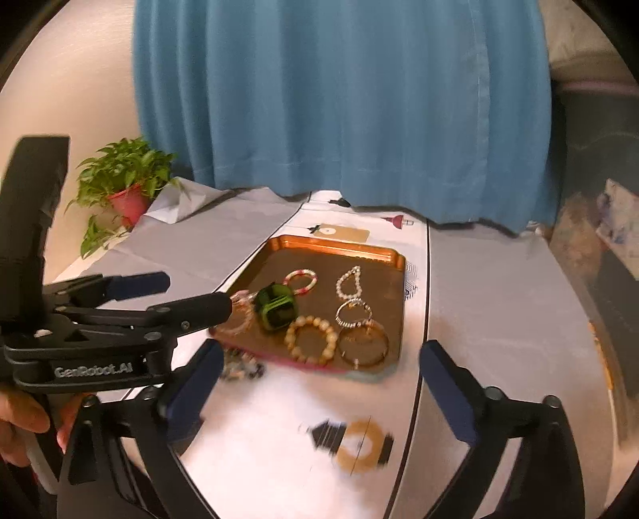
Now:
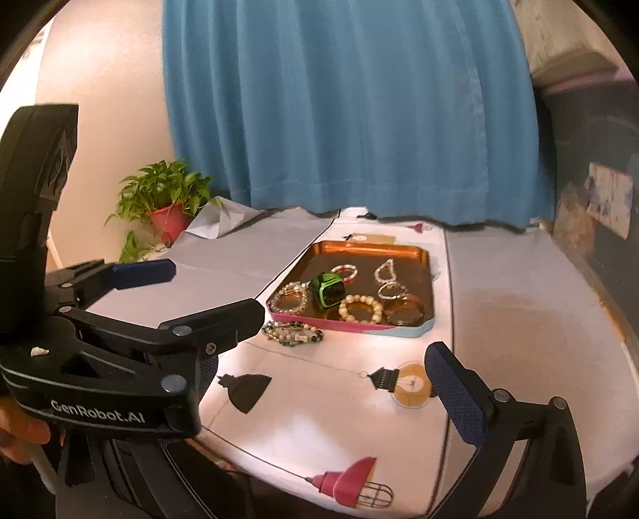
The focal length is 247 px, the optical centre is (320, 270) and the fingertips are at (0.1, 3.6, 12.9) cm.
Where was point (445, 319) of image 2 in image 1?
[413, 357]
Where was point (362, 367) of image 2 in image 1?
[303, 418]
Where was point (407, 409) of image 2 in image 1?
[349, 476]
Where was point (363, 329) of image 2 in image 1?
[310, 368]
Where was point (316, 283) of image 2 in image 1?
[263, 299]
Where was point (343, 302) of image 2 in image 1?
[292, 326]
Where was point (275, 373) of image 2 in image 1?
[208, 415]
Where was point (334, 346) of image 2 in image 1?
[274, 386]
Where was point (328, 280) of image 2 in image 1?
[274, 299]
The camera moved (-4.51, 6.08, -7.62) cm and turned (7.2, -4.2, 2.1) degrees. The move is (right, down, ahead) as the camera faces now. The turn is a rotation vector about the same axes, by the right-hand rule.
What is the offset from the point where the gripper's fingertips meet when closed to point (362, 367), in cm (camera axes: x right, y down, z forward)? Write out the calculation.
Same point in image 1: (303, 418)
Lens distortion: too large to triangulate
Depth ≈ 27.0 cm
Right of the camera ≈ 4.9 cm
Down from the camera ≈ 11.4 cm
Offset = (right, down, depth) - fingertips = (4.9, 11.4, 27.0) - (0.1, 3.6, 12.9) = (4.8, 7.8, 14.1) cm
Between the fingers? no
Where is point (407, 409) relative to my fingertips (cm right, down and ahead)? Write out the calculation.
Same point in image 1: (349, 476)
Lens distortion: too large to triangulate
Depth ≈ 21.0 cm
Right of the camera ≈ 8.9 cm
Down from the camera ≈ 14.1 cm
Offset = (right, down, depth) - fingertips = (8.9, 14.1, 21.0) - (0.1, 3.6, 12.9) = (8.8, 10.5, 8.1) cm
Between the fingers? no
